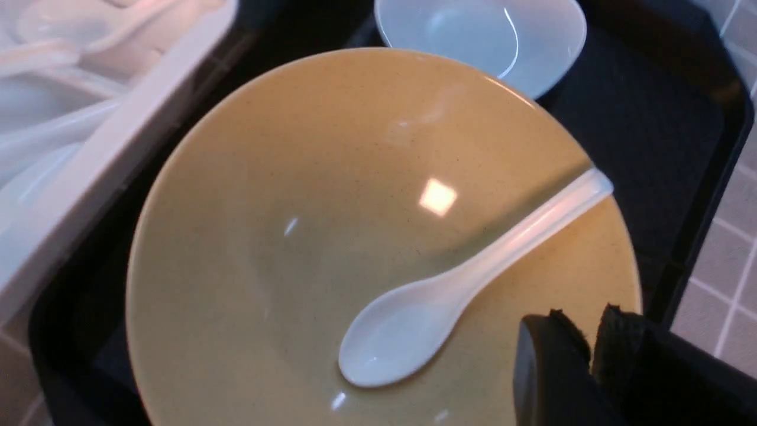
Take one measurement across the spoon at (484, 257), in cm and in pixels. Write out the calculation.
True size ≈ 15.4 cm
Edges: (345, 378), (573, 181)
Size in pixels = √((573 - 345)² + (378 - 181)²) = 301 px
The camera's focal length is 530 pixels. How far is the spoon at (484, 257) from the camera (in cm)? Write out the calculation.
Depth = focal length · true size / size in pixels = 530 · 15.4 / 301 = 27.1 cm
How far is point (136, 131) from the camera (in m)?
0.229
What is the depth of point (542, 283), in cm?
28.0
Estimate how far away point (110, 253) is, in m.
0.299
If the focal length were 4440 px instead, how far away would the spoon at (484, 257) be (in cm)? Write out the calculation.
Depth = focal length · true size / size in pixels = 4440 · 15.4 / 301 = 227.2 cm
